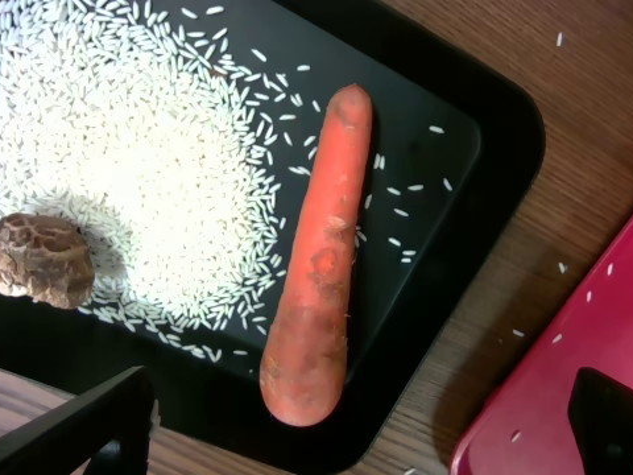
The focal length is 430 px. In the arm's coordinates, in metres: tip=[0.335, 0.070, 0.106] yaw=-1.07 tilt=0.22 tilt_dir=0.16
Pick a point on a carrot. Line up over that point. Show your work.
Carrot: pixel (319, 264)
Spot straight below the gripper: (348, 264)
Gap right in the picture ≈ -0.012 m
Gap up in the picture ≈ 0.001 m
Picture right, in the arm's axes = (cos(yaw), sin(yaw)) = (cos(-1.07), sin(-1.07)) = (0.480, -0.877)
Picture up, in the arm's axes = (-sin(yaw), cos(yaw)) = (0.877, 0.480)
Move = gap right × picture right + gap up × picture up = -0.012 × (0.480, -0.877) + 0.001 × (0.877, 0.480) = (-0.005, 0.011) m
New position = tip + move = (0.335, 0.070) + (-0.005, 0.011) = (0.330, 0.081) m
Distance to move = √((-0.005)² + 0.011²) = 0.012 m
Lined up before moving (within 0.02 m)? 0.012 < 0.02, so yes
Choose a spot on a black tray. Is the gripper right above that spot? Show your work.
Black tray: pixel (472, 145)
Spot straight below the gripper: (348, 264)
Gap right in the picture ≈ 0.058 m
Gap up in the picture ≈ 0.050 m
Picture right, in the arm's axes = (cos(yaw), sin(yaw)) = (cos(-1.07), sin(-1.07)) = (0.480, -0.877)
Picture up, in the arm's axes = (-sin(yaw), cos(yaw)) = (0.877, 0.480)
Move = gap right × picture right + gap up × picture up = 0.058 × (0.480, -0.877) + 0.050 × (0.877, 0.480) = (0.072, -0.027) m
New position = tip + move = (0.335, 0.070) + (0.072, -0.027) = (0.407, 0.043) m
Distance to move = √(0.072² + (-0.027)²) = 0.077 m
Lined up (within 0.02 m)? 0.077 ≥ 0.02, so no
